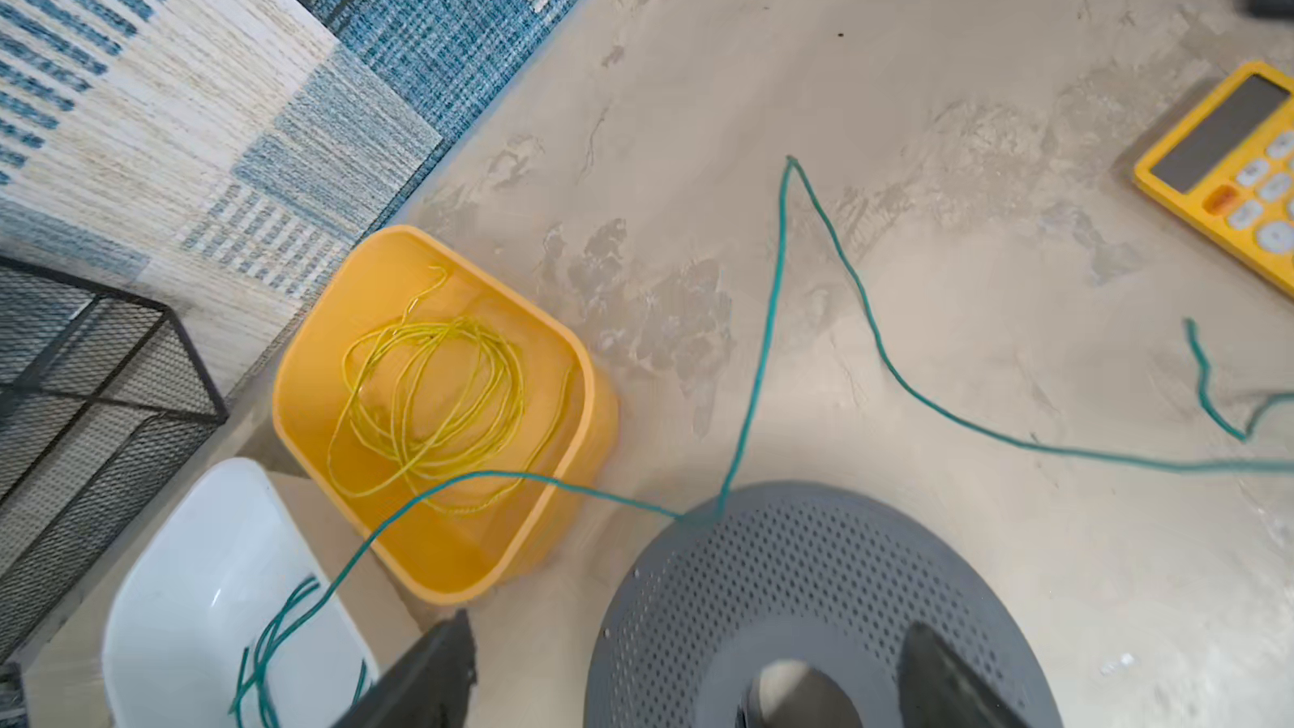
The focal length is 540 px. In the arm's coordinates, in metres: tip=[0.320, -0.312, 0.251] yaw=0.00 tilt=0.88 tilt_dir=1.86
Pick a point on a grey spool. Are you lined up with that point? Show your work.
Grey spool: at (807, 581)
Where the gripper would land if it went straight down: (800, 602)
Offset right in the picture ≈ 0.004 m
Offset up in the picture ≈ 0.008 m
Picture right, in the arm's axes = (cos(yaw), sin(yaw)) = (cos(0.00), sin(0.00)) = (1.000, 0.000)
Picture up, in the arm's axes = (-sin(yaw), cos(yaw)) = (0.000, 1.000)
Move = offset right × picture right + offset up × picture up = 0.004 × (1.000, 0.000) + 0.008 × (0.000, 1.000) = (0.004, 0.008) m
New position = tip + move = (0.320, -0.312) + (0.004, 0.008) = (0.324, -0.304) m
Distance to move = √(0.004² + 0.008²) = 0.009 m
Lined up (within 0.02 m)? 0.009 < 0.02, so yes
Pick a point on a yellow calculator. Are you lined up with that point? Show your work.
Yellow calculator: at (1267, 163)
Where the gripper would land if it went straight down: (800, 602)
Offset right in the picture ≈ 0.248 m
Offset up in the picture ≈ 0.190 m
Picture right, in the arm's axes = (cos(yaw), sin(yaw)) = (cos(0.00), sin(0.00)) = (1.000, 0.000)
Picture up, in the arm's axes = (-sin(yaw), cos(yaw)) = (0.000, 1.000)
Move = offset right × picture right + offset up × picture up = 0.248 × (1.000, 0.000) + 0.190 × (0.000, 1.000) = (0.248, 0.190) m
New position = tip + move = (0.320, -0.312) + (0.248, 0.190) = (0.568, -0.122) m
Distance to move = √(0.248² + 0.190²) = 0.312 m
Lined up (within 0.02 m)? 0.312 ≥ 0.02, so no
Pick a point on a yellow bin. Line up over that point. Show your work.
Yellow bin: at (451, 554)
Where the gripper would land if it went straight down: (800, 602)
Offset right in the picture ≈ -0.228 m
Offset up in the picture ≈ 0.024 m
Picture right, in the arm's axes = (cos(yaw), sin(yaw)) = (cos(0.00), sin(0.00)) = (1.000, 0.000)
Picture up, in the arm's axes = (-sin(yaw), cos(yaw)) = (0.000, 1.000)
Move = offset right × picture right + offset up × picture up = -0.228 × (1.000, 0.000) + 0.024 × (0.000, 1.000) = (-0.228, 0.024) m
New position = tip + move = (0.320, -0.312) + (-0.228, 0.024) = (0.092, -0.288) m
Distance to move = √((-0.228)² + 0.024²) = 0.229 m
Lined up already (within 0.02 m)? 0.229 ≥ 0.02, so no
